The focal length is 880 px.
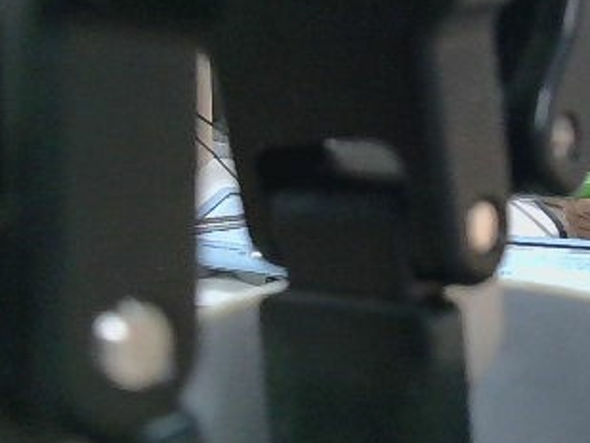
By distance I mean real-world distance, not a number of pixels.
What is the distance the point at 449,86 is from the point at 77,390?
0.188 ft

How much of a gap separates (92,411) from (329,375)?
65mm

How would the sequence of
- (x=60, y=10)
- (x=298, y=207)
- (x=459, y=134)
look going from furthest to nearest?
(x=298, y=207) > (x=459, y=134) > (x=60, y=10)

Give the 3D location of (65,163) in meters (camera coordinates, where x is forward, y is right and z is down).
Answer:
(0.067, -0.017, -0.004)

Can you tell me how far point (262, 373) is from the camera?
146mm

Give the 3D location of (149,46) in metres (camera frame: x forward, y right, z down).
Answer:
(0.070, -0.011, -0.014)

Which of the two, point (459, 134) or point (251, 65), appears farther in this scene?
point (251, 65)

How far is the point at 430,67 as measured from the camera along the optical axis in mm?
103

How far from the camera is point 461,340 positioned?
4.76 inches

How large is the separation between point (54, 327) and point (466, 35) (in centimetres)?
6.1

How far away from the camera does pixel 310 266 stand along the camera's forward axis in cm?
13.0

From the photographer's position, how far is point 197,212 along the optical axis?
0.077 metres

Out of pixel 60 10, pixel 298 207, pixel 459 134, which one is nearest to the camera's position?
pixel 60 10

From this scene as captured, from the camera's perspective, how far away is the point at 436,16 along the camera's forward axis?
0.101 metres

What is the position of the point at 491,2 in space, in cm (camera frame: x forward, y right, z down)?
(10.3, 2.3, -2.6)

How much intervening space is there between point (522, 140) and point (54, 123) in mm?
72

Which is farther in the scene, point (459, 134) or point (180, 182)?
point (459, 134)

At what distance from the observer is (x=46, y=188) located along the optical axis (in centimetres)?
6.7

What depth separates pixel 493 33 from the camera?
114mm

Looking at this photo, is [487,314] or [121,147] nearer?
[121,147]

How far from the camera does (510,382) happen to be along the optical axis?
15.9 centimetres
